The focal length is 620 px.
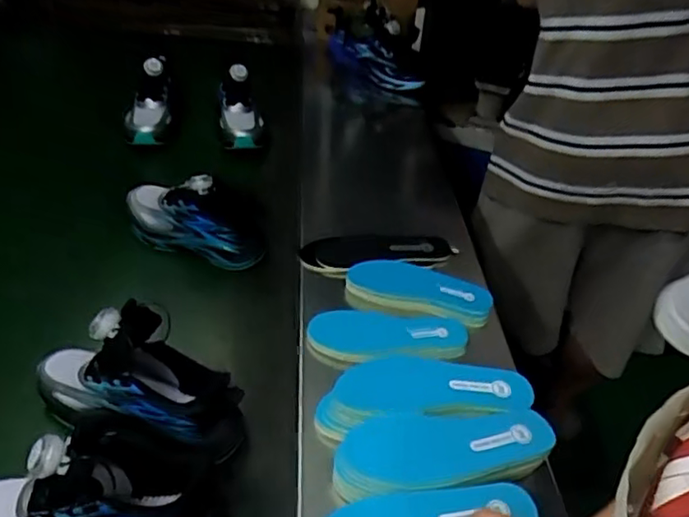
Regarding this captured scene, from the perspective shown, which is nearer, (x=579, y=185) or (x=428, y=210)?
(x=579, y=185)

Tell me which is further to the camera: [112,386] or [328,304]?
[328,304]

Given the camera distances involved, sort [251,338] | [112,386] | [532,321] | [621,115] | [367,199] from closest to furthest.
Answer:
1. [112,386]
2. [251,338]
3. [621,115]
4. [532,321]
5. [367,199]

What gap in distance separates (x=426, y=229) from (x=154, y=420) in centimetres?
103.9

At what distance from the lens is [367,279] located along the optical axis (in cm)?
75.3

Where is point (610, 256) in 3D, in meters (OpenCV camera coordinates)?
(0.462, -0.003, 1.046)

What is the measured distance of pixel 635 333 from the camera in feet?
3.51

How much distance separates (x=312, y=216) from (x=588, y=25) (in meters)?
0.73

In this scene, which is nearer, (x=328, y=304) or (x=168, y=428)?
(x=168, y=428)

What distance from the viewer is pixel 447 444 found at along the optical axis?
1.788 ft

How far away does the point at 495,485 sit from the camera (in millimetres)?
515

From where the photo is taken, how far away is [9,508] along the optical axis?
498 millimetres

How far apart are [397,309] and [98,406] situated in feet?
1.10

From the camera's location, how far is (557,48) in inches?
32.70

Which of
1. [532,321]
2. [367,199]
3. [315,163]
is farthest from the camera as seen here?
[367,199]

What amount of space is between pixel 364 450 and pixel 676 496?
32.7 cm

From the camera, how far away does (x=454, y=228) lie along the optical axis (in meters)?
1.51

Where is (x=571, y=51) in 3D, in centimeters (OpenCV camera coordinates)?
(30.5, -27.9, 81.2)

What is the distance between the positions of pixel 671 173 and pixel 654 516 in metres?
0.72

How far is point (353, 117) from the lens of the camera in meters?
1.24

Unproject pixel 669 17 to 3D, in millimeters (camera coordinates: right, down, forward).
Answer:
(397, -294, 728)

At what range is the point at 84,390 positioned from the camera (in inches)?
22.82

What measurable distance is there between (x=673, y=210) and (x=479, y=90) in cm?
60.7
